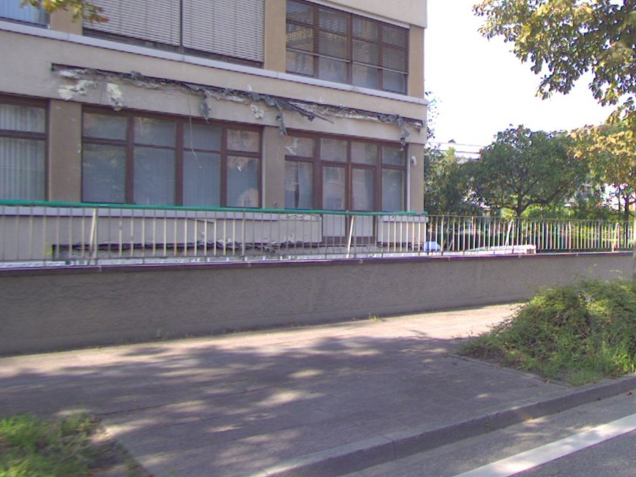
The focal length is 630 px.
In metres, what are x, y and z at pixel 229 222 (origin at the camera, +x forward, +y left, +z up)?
(19.07, 2.53, 0.46)

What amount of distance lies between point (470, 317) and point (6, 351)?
21.7ft

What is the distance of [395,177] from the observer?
2307 centimetres

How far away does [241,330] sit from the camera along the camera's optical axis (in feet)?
29.8

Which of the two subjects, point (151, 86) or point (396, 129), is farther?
point (396, 129)

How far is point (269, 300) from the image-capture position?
961 cm

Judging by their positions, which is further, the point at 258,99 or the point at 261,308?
the point at 258,99

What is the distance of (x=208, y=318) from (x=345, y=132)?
43.2 feet

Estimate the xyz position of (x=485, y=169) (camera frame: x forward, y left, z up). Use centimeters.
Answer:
(3648, -992, 397)

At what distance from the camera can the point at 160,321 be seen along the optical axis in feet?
28.7

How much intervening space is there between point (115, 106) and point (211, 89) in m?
2.64

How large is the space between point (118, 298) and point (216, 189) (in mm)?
11207

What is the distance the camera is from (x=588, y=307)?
722 centimetres

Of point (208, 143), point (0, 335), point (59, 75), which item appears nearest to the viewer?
point (0, 335)

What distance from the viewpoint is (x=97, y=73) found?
17.1m

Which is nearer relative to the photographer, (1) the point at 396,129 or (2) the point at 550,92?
(2) the point at 550,92

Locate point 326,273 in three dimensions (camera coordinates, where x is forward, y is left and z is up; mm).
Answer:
(10130, -163, -533)

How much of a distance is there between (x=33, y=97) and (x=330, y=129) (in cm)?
848

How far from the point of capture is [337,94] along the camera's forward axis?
20963mm

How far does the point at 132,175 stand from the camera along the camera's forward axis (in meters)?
18.1

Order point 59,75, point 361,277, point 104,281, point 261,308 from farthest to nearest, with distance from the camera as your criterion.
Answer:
point 59,75 → point 361,277 → point 261,308 → point 104,281

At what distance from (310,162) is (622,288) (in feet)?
47.0

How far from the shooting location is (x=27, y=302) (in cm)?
794
